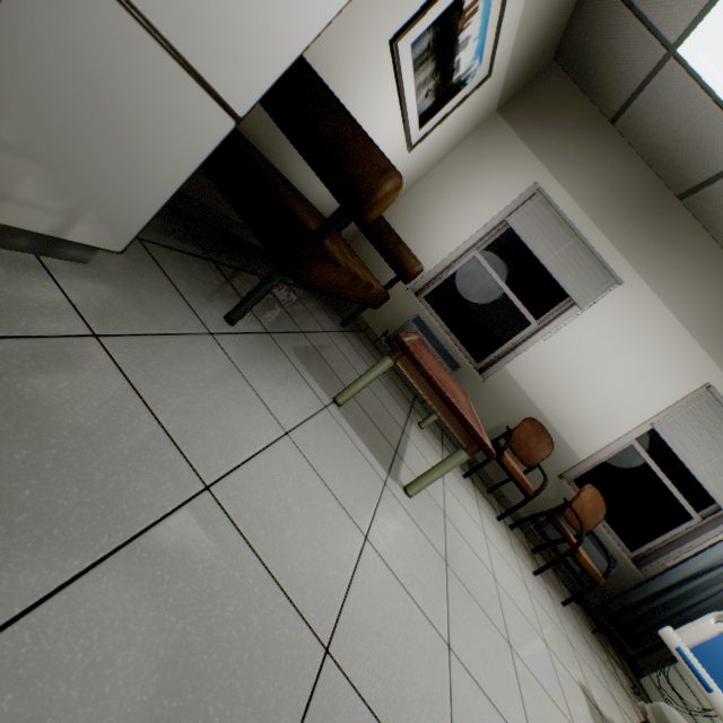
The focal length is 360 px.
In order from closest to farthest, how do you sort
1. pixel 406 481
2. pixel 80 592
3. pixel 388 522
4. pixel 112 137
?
1. pixel 80 592
2. pixel 112 137
3. pixel 388 522
4. pixel 406 481

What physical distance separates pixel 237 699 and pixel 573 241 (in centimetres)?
439

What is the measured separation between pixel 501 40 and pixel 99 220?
3302 mm

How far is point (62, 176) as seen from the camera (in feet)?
2.63

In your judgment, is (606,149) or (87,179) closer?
(87,179)

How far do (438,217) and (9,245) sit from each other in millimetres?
3863

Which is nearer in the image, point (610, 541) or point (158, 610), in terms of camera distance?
point (158, 610)

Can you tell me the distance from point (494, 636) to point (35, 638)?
1.87 m

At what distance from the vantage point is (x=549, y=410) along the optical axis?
4.01m

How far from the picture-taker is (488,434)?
417 cm

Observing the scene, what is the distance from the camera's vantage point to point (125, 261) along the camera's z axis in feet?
4.26

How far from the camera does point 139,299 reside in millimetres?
1214

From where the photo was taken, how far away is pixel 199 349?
131 cm

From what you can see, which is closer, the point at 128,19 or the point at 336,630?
the point at 128,19

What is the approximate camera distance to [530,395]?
13.3ft

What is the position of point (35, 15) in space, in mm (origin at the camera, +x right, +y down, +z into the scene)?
(-514, -546, 570)

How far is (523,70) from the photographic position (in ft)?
11.5

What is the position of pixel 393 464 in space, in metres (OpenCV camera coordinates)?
(0.19, 0.62, 2.16)

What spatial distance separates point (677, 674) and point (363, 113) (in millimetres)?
5256

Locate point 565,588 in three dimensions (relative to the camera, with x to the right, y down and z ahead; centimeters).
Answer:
(227, 252, 403)

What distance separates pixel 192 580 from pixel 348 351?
2.42 meters

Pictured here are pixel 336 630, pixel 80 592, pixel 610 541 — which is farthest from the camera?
pixel 610 541

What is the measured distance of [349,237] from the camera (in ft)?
13.5
